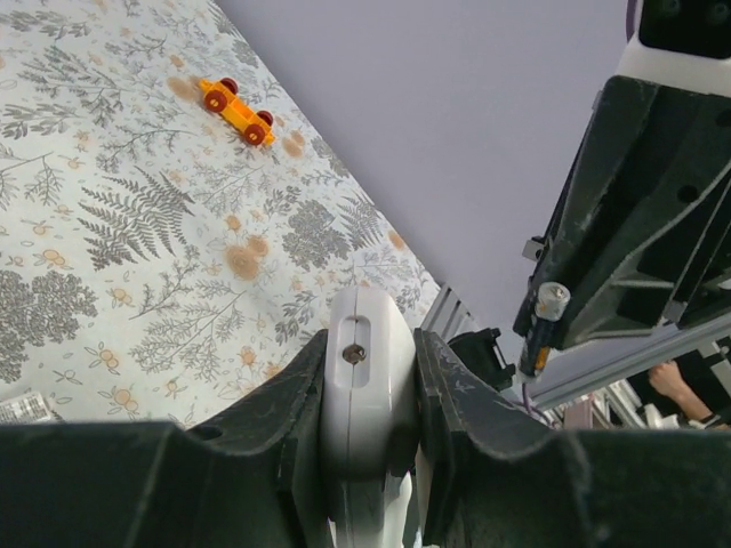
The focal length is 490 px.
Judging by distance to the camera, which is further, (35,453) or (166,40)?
(166,40)

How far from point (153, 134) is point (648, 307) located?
546mm

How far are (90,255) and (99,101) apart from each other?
0.203 metres

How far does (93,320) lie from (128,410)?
8.0cm

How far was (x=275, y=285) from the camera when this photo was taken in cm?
58.7

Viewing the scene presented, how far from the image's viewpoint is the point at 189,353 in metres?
0.455

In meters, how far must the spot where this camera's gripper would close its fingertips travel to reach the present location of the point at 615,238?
0.100

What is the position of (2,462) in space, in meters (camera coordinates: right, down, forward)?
(-0.024, 0.013, 0.034)

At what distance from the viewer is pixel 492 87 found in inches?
29.92

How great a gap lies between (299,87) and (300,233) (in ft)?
1.119

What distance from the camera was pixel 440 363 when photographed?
0.367 feet

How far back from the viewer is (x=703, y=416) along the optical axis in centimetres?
118.1

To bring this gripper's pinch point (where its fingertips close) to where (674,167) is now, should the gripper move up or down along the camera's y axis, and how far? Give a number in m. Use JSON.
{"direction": "up", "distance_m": 0.062}

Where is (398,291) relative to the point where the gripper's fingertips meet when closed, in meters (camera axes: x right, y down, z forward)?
(0.048, 0.008, 0.634)

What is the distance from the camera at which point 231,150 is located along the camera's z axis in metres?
0.664

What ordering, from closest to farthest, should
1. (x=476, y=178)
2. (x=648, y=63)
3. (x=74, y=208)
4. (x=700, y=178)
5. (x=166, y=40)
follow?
1. (x=700, y=178)
2. (x=648, y=63)
3. (x=74, y=208)
4. (x=166, y=40)
5. (x=476, y=178)

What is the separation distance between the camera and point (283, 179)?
716 mm

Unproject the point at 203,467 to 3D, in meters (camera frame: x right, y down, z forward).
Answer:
(-0.014, 0.017, 0.044)

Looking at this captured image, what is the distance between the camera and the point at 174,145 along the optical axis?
1.931 feet

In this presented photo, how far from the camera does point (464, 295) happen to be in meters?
0.920

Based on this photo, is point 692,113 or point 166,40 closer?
point 692,113

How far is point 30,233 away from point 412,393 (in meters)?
0.417

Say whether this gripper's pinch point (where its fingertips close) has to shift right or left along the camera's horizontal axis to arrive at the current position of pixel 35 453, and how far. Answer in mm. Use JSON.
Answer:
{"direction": "left", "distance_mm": 27}

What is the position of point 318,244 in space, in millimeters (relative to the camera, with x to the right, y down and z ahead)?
(-65, -40, 692)

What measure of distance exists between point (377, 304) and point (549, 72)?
0.734m

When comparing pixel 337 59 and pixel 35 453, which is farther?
pixel 337 59

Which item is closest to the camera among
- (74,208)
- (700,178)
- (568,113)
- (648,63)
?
(700,178)
